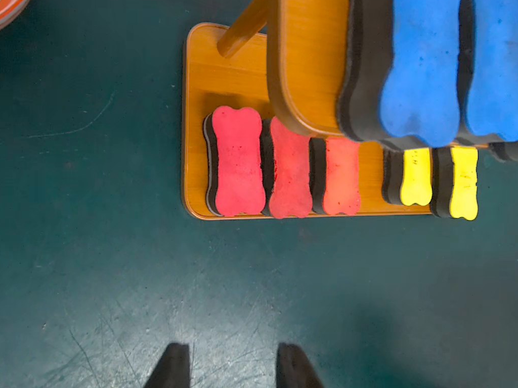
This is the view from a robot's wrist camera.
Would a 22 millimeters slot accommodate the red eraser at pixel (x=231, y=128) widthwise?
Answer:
No.
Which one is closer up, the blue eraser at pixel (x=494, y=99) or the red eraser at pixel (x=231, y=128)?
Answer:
The blue eraser.
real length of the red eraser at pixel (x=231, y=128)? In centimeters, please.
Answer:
About 6.9 centimeters.
